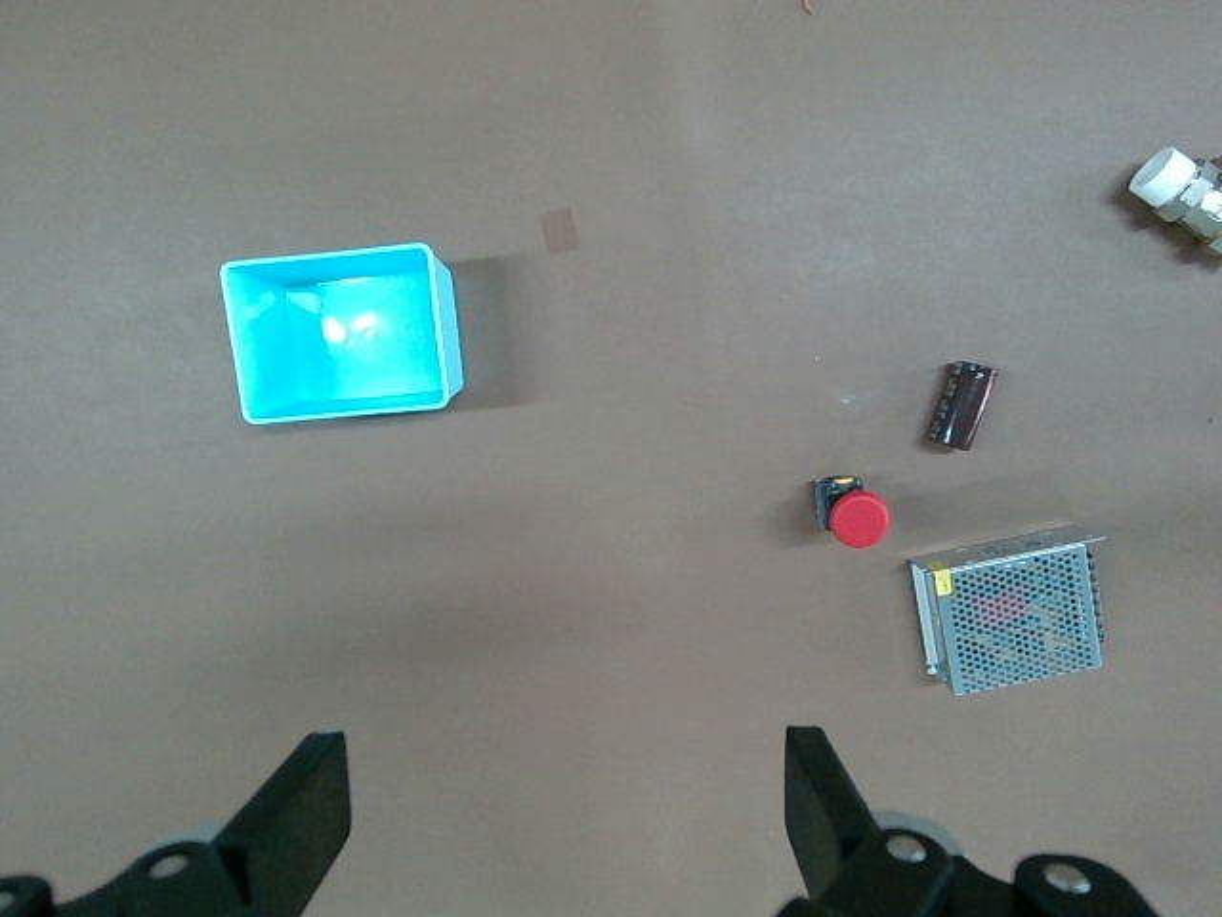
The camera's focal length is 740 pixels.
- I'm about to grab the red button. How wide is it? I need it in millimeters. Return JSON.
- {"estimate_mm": 39}
